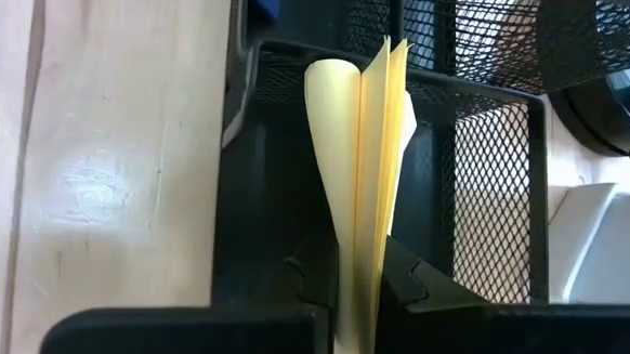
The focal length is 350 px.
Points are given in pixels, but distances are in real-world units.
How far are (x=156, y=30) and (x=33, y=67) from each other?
38 millimetres

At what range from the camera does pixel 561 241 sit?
182 millimetres

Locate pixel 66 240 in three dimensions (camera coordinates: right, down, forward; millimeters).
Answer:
(-76, 19, 106)

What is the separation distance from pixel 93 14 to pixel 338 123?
0.09m

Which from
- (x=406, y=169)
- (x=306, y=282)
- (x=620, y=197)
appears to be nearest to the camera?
(x=306, y=282)

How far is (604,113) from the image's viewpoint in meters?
0.19

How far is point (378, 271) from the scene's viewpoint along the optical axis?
75 millimetres

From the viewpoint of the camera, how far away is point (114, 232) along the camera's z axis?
0.11 meters

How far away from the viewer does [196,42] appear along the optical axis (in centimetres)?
12.5

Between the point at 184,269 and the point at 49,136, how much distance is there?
0.06 metres

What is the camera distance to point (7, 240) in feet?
0.33

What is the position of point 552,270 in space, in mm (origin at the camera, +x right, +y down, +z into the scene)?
(119, 47, 175)

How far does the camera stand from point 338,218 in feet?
0.29

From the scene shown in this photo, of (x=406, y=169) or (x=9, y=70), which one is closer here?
(x=9, y=70)

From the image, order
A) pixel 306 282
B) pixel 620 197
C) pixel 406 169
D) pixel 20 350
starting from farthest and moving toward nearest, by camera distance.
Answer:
pixel 620 197
pixel 406 169
pixel 20 350
pixel 306 282

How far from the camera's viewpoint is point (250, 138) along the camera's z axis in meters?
0.13

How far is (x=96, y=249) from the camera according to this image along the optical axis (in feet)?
0.36

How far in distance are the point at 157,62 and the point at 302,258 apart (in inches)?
3.42

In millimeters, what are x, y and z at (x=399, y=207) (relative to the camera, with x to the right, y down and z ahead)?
(36, 13, 151)

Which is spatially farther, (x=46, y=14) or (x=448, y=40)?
(x=448, y=40)

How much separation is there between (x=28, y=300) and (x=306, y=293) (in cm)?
9.3

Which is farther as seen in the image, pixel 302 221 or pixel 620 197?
pixel 620 197

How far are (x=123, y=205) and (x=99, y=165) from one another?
1.5cm
